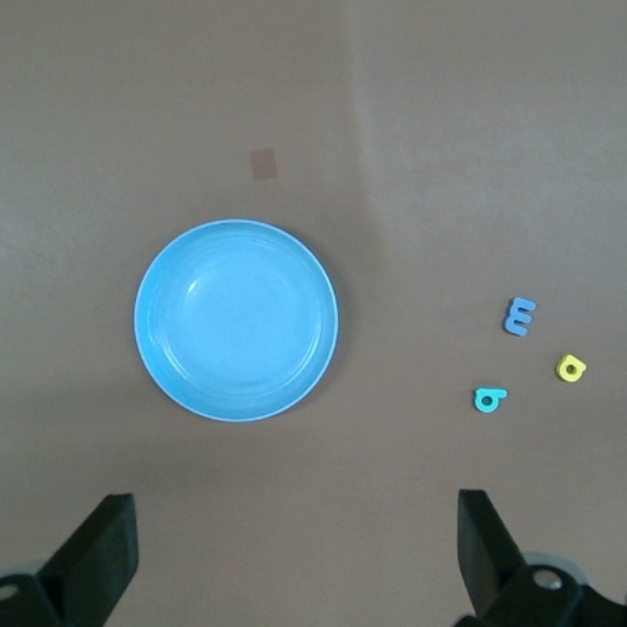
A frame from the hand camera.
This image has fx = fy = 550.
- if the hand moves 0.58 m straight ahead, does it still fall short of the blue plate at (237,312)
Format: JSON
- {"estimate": false}
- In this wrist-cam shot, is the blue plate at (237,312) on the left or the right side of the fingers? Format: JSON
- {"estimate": "left"}
